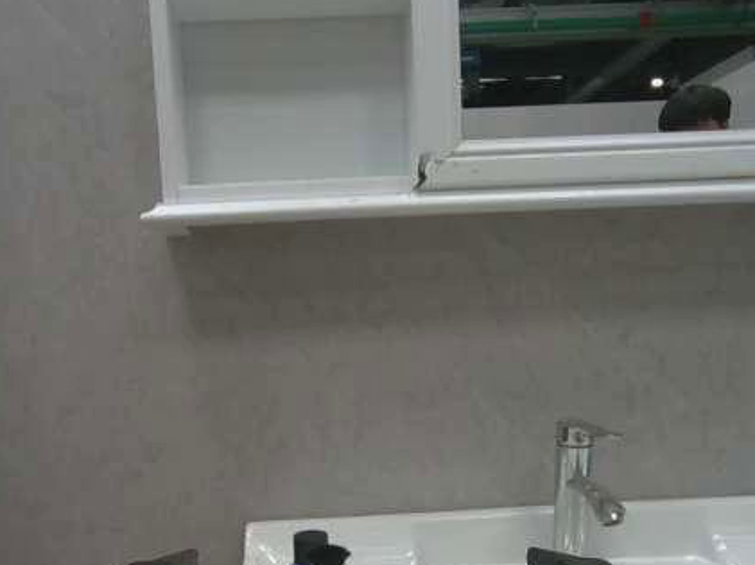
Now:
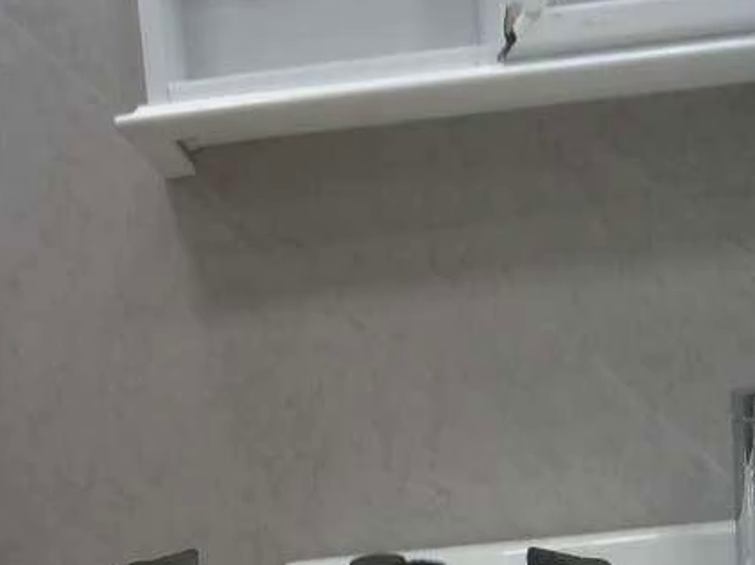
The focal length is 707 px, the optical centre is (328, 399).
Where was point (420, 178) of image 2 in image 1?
[358, 250]
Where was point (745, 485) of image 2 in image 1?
[560, 486]
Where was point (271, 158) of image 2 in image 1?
[248, 227]
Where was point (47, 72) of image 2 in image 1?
[77, 146]
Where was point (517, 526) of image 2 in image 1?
[412, 503]
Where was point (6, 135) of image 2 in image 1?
[43, 193]
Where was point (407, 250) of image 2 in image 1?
[346, 302]
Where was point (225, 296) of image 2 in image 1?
[209, 328]
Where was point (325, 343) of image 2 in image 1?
[282, 367]
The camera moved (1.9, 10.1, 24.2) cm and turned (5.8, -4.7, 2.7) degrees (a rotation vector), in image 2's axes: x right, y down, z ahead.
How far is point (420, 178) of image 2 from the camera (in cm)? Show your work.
Same point in image 1: (358, 250)
Lens distortion: small
Without the rotation = (358, 250) rotated by (-5.8, 4.7, -2.7) degrees = (410, 320)
Disparity in y = 320 - 178 = 142 px
Pixels from centre = 320 - 399 = -79 px
Depth = (focal length * move down - pixels from centre * move ahead) / disparity = (707 * 10.1 - (-79) * 24.2) / 142 = (7140.7 - (-1911.8)) / 142 = 9052.5 / 142 = 63.8 cm
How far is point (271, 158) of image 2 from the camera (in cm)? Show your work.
Same point in image 1: (248, 227)
Lens distortion: small
Without the rotation = (248, 227) rotated by (-5.8, 4.7, -2.7) degrees = (301, 305)
Disparity in y = 305 - 158 = 147 px
Pixels from centre = 305 - 399 = -94 px
Depth = (focal length * move down - pixels from centre * move ahead) / disparity = (707 * 10.1 - (-94) * 24.2) / 147 = (7140.7 - (-2274.8)) / 147 = 9415.5 / 147 = 64.1 cm
